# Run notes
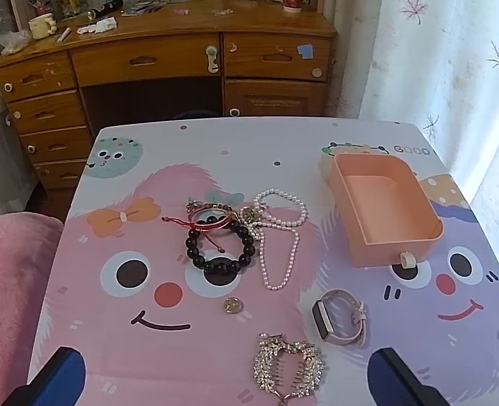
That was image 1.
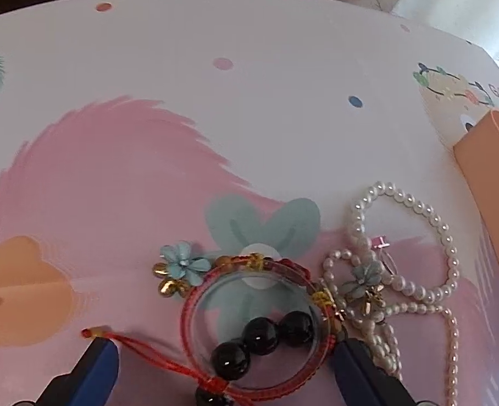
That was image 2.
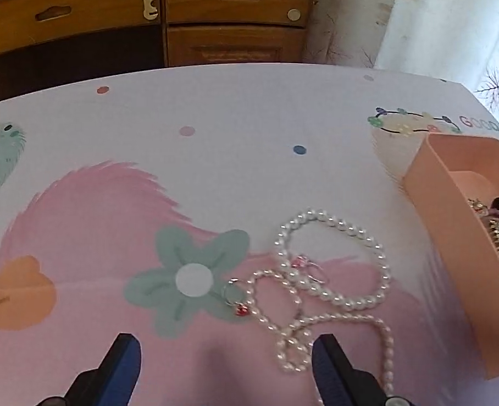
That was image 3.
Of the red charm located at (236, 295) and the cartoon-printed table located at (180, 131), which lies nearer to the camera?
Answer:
the red charm
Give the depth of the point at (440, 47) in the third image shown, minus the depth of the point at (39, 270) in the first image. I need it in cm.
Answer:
-14.6 cm
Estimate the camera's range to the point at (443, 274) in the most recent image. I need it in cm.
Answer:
21.0 cm
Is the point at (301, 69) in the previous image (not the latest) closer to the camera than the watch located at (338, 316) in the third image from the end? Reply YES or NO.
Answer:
YES
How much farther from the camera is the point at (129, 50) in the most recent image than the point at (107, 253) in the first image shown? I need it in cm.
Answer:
30.7 cm
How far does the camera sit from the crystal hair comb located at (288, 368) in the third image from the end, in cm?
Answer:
33.0 cm
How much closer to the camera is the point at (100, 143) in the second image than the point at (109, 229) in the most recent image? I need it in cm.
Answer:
4.3 cm
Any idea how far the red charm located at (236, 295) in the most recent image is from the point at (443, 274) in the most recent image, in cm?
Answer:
14.9 cm
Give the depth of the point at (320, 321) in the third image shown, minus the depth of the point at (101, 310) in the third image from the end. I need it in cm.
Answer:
-18.6 cm
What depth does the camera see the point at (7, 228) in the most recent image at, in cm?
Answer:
19.5 cm
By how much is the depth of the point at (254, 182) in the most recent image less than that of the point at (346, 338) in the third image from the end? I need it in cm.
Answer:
11.3 cm
